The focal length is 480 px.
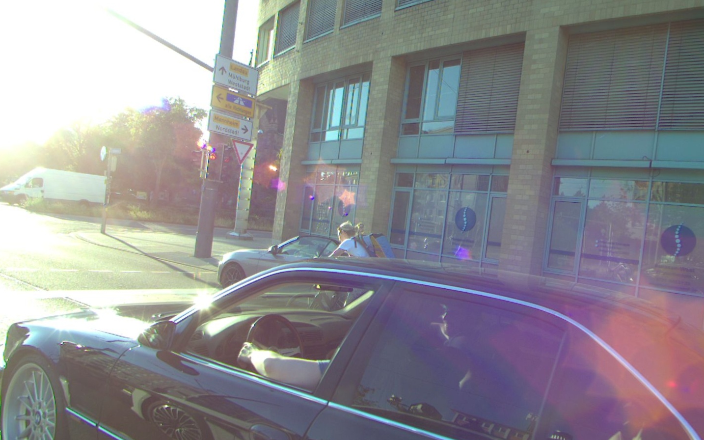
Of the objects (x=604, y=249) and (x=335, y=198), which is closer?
(x=604, y=249)

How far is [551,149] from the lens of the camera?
12126mm

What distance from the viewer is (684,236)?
1052cm

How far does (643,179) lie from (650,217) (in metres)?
0.87

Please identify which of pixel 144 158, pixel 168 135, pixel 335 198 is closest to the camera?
pixel 335 198

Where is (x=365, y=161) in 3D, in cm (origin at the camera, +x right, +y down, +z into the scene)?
(48, -190, 1631)

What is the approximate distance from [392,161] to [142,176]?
60.0 metres

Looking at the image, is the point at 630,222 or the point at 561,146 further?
the point at 561,146

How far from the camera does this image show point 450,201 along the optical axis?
48.1ft

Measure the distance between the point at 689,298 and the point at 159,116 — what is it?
4942 centimetres

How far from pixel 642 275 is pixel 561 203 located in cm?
254

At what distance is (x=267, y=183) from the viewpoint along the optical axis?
214ft

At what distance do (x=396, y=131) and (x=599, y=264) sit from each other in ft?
24.9

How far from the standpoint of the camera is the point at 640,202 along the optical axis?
1107 cm

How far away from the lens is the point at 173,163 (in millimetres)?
64061

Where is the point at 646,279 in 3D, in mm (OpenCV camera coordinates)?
(6897, 1340, 10915)

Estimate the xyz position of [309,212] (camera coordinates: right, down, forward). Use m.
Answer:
(-1.73, -0.30, 20.15)

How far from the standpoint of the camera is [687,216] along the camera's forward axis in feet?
34.6

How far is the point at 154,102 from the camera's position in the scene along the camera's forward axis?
2031 inches

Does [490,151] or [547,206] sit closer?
[547,206]

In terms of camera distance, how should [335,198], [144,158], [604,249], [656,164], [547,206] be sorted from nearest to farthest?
[656,164] → [604,249] → [547,206] → [335,198] → [144,158]

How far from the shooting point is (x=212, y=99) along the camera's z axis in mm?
14915

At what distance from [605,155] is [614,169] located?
0.41 m
